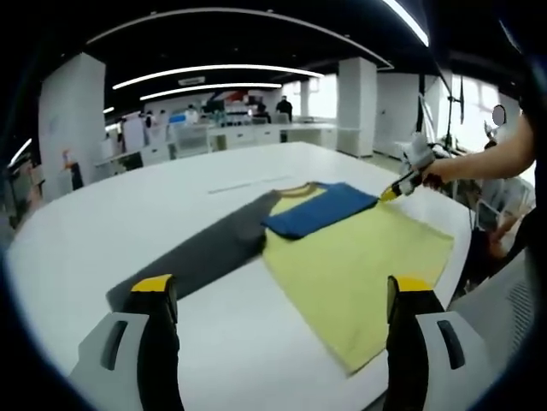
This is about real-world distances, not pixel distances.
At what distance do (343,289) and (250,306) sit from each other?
4.96 inches

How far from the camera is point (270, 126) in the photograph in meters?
2.551

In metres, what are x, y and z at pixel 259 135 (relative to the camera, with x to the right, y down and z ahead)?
(-0.309, -0.922, 2.442)

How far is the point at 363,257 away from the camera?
0.273 metres

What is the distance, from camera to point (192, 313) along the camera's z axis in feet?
0.592

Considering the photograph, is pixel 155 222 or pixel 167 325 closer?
pixel 167 325

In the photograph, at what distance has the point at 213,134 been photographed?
2184 millimetres

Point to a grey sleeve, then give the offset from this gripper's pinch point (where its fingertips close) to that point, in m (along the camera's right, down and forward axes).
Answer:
(201,248), offset (-0.139, 0.034, 0.167)

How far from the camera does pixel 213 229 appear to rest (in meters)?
0.342

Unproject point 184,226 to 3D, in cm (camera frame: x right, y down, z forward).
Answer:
(-21.1, 5.5, 35.3)

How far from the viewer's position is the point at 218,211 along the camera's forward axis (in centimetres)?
41.3

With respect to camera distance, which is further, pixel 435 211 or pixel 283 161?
pixel 283 161

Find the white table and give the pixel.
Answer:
[102, 223]

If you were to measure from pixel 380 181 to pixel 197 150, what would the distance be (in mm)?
2170

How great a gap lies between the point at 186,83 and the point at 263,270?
23.253 feet

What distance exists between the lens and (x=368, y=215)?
38.9 centimetres

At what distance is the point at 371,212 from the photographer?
1.311 feet

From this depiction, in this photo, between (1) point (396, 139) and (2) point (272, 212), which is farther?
(1) point (396, 139)

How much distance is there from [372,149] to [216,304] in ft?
16.510
